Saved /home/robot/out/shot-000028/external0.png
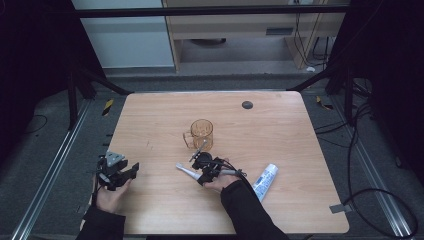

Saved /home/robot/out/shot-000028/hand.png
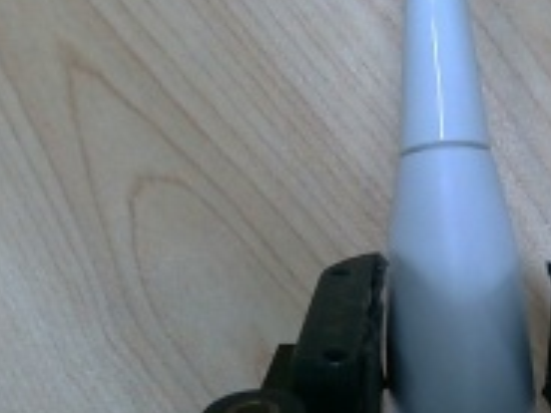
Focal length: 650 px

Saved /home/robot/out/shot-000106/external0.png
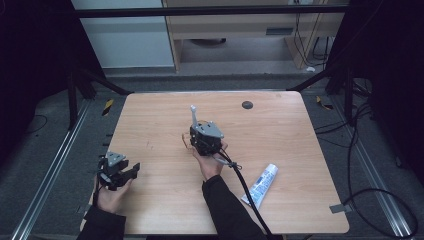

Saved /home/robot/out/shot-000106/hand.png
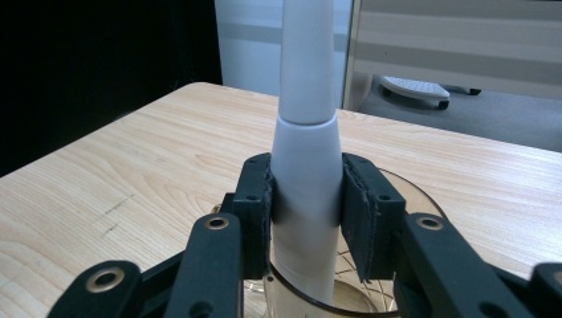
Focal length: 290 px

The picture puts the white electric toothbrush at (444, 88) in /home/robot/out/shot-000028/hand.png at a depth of 3.6 inches.
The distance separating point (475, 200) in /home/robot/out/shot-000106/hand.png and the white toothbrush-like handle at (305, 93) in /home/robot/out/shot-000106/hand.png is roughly 10.1 inches.
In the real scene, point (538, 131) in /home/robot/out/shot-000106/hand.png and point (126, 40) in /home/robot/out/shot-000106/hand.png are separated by 83.1 inches, point to point.
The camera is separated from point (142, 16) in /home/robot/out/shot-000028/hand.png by 5.6 inches.
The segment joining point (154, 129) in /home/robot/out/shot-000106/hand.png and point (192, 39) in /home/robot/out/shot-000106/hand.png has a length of 42.4 inches.
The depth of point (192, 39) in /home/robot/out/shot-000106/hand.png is 51.2 inches.
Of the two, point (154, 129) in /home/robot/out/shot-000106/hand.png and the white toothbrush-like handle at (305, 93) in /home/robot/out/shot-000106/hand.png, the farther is point (154, 129) in /home/robot/out/shot-000106/hand.png.
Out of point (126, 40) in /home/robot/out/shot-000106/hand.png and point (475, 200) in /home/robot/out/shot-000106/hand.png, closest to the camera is point (475, 200) in /home/robot/out/shot-000106/hand.png.
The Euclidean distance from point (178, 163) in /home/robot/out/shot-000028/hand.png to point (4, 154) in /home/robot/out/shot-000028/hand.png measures 1.4 inches.
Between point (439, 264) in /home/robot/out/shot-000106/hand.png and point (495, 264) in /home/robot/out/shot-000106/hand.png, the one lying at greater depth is point (495, 264) in /home/robot/out/shot-000106/hand.png.
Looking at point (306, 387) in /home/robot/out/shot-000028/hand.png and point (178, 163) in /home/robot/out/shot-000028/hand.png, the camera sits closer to point (306, 387) in /home/robot/out/shot-000028/hand.png.
